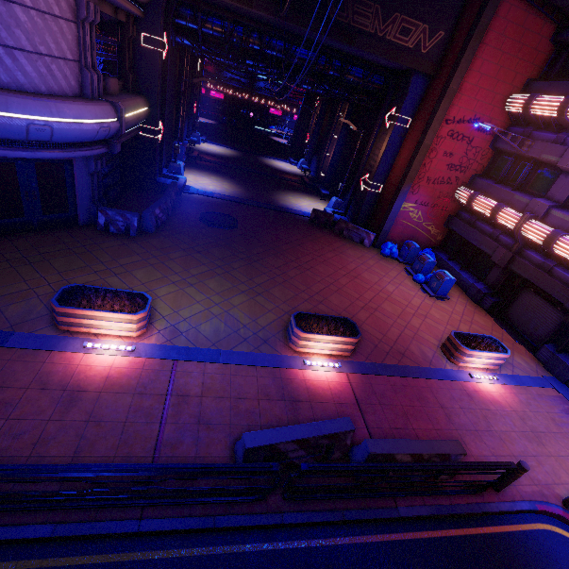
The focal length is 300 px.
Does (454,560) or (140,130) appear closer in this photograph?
(454,560)

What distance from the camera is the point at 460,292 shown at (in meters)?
16.7

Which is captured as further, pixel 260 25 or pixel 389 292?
pixel 260 25

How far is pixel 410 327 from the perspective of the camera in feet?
40.5

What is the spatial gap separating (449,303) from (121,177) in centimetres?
1827

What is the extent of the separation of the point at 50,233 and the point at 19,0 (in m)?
6.78

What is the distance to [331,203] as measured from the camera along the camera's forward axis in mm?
22692

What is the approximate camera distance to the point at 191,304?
9965mm

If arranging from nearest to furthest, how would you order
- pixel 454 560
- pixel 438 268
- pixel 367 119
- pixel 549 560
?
pixel 454 560 < pixel 549 560 < pixel 438 268 < pixel 367 119

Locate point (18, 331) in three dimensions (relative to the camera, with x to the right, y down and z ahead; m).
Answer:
(-6.59, 1.16, 7.41)

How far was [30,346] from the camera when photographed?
23.5 ft

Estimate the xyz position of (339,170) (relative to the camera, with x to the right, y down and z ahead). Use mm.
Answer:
(4745, -9954, 26096)

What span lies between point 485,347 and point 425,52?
14.6m

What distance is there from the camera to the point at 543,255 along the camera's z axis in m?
13.5

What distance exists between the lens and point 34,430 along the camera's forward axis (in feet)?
18.9

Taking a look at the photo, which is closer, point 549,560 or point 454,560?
point 454,560

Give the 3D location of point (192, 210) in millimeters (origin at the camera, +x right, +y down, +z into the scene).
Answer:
(-4993, -4031, 16299)

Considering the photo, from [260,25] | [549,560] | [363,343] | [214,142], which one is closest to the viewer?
[549,560]

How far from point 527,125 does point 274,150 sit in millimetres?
29583

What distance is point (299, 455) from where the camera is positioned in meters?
6.39

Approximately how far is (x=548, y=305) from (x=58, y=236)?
20.2m

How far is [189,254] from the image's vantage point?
12.5 meters

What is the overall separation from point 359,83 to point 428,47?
188 inches
